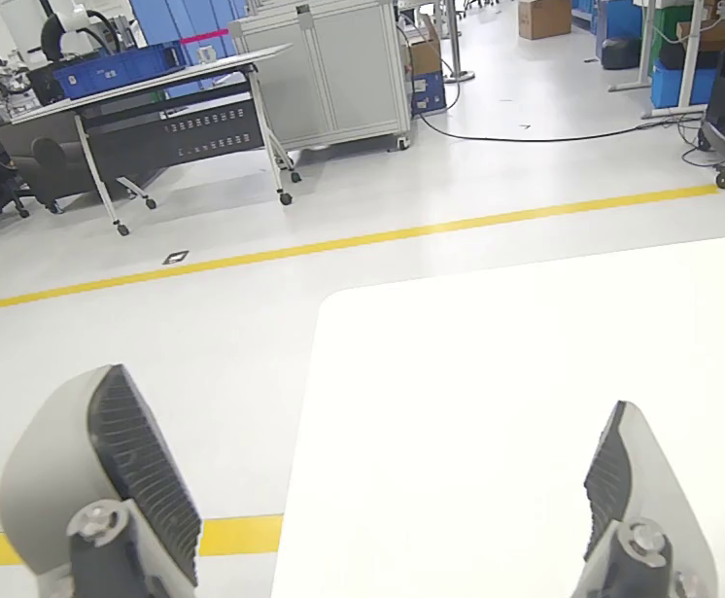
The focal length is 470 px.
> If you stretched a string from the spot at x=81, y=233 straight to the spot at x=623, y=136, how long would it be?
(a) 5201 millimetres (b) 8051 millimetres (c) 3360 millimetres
c
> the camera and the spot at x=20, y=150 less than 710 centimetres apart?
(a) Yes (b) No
a
